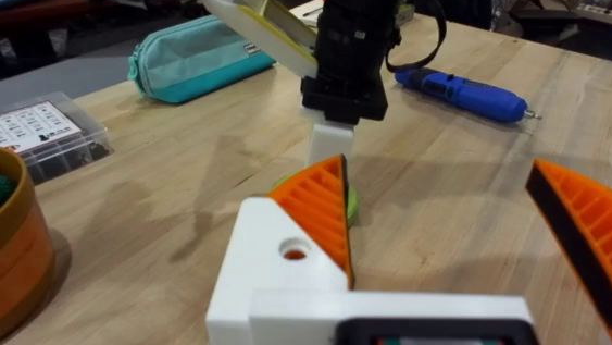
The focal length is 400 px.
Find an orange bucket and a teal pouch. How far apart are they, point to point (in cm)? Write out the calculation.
Orange bucket: at (16, 247), depth ≈ 27.3 cm
Teal pouch: at (196, 57), depth ≈ 56.8 cm
Offset across the image ≈ 20.3 cm
Depth offset = 56.8 - 27.3 = 29.5 cm
Distance = √(offset across the image² + depth offset²) = √(20.3² + 29.5²) = 35.8 cm
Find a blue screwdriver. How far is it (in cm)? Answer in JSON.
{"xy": [462, 94], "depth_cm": 57.5}
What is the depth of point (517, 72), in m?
0.728
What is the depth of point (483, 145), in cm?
52.3
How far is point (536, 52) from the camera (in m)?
0.818
